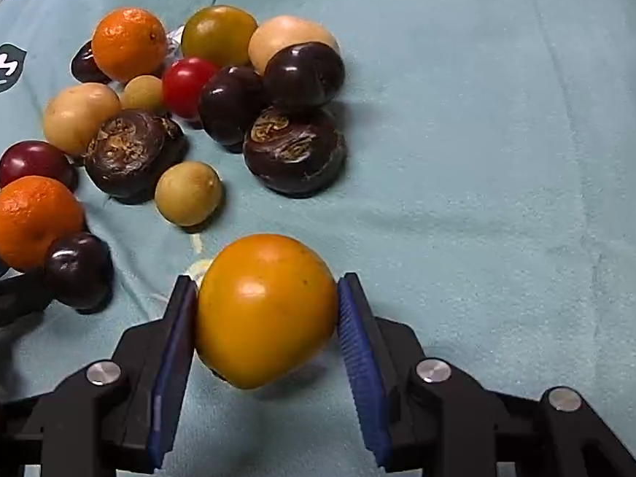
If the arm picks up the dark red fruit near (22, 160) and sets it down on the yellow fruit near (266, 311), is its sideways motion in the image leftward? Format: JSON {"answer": "no"}
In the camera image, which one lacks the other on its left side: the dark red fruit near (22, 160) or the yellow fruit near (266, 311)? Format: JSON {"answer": "the dark red fruit"}
